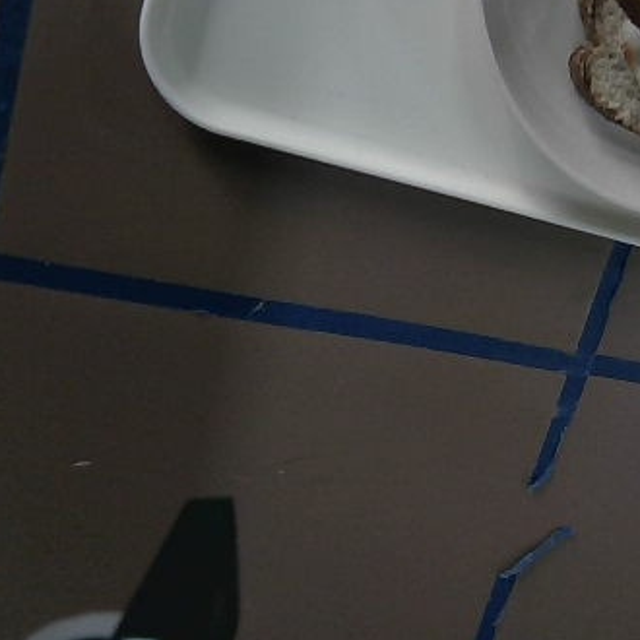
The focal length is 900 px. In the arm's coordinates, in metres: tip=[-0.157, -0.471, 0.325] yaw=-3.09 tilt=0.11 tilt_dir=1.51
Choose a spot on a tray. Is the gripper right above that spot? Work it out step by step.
Tray: pixel (313, 20)
Spot straight below the gripper: (468, 231)
Offset right in the image: about -0.055 m
Offset up in the image: about 0.085 m
Image right, in the arm's axes = (cos(yaw), sin(yaw)) = (cos(-3.09), sin(-3.09)) = (-0.999, -0.052)
Image up, in the arm's axes = (-sin(yaw), cos(yaw)) = (0.052, -0.999)
Move = offset right * image right + offset up * image up = -0.055 * (-0.999, -0.052) + 0.085 * (0.052, -0.999) = (0.059, -0.082) m
Goal = tip + move = (-0.157, -0.471) + (0.059, -0.082) = (-0.098, -0.553) m
Distance to move = sqrt(0.059^2 + (-0.082)^2) = 0.101 m
Lined up (within 0.02 m)? 0.101 >= 0.02, so no
